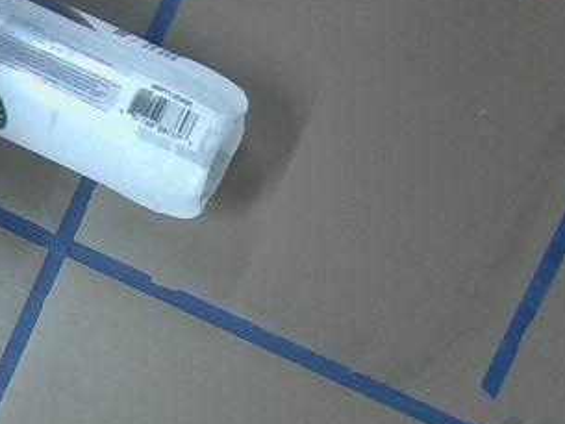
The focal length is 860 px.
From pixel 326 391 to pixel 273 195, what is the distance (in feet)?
0.363

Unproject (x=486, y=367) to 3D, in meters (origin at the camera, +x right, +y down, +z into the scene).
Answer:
(0.108, 0.083, 0.462)

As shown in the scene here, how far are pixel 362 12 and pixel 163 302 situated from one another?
189mm

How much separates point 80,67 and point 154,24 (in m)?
0.085

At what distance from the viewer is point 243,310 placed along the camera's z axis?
1.535ft

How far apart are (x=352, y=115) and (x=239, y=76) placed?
6.4cm

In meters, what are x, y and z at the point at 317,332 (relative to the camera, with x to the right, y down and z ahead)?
(0.019, 0.065, 0.466)

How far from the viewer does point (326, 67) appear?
0.468m

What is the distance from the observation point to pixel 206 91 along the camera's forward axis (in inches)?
15.98

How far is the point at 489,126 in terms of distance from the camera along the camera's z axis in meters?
0.465

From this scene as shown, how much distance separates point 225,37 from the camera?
471 mm

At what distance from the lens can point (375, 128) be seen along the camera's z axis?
0.467 meters

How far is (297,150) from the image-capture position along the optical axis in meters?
0.468

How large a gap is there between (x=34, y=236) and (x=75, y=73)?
0.380 feet

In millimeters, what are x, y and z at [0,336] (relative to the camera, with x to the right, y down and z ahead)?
(-159, 70, 473)

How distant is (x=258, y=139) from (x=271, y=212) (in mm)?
40

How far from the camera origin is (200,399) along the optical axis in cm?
46.8

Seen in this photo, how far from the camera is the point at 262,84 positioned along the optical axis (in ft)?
1.540
